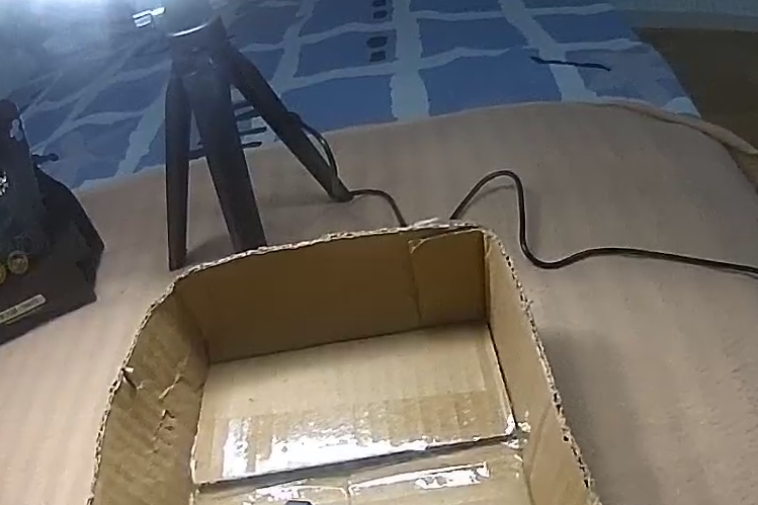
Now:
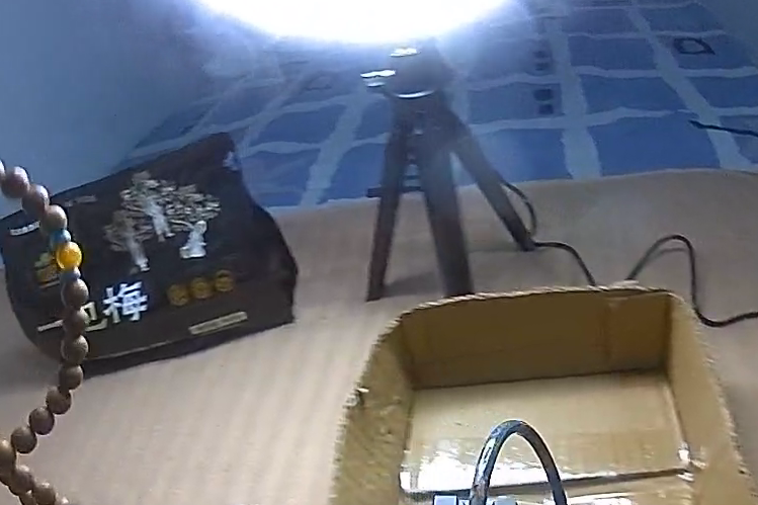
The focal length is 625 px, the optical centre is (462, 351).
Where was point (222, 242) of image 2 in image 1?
[11, 220]
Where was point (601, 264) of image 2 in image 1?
[418, 209]
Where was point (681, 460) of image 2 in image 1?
[507, 426]
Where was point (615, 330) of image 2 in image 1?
[422, 278]
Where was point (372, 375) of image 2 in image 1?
[145, 352]
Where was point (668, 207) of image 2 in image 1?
[495, 143]
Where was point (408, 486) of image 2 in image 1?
[196, 476]
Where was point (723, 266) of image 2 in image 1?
[558, 202]
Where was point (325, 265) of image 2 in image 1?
[128, 236]
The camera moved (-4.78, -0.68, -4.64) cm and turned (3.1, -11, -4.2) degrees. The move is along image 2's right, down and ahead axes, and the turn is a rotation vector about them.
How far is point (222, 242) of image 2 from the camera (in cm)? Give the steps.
Same point in image 1: (11, 220)
Lens distortion: too large to triangulate
Depth by eye: about 43.1 cm
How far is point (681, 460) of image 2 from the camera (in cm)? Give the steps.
Same point in image 1: (507, 426)
Lens distortion: too large to triangulate
Depth by eye: about 32.0 cm
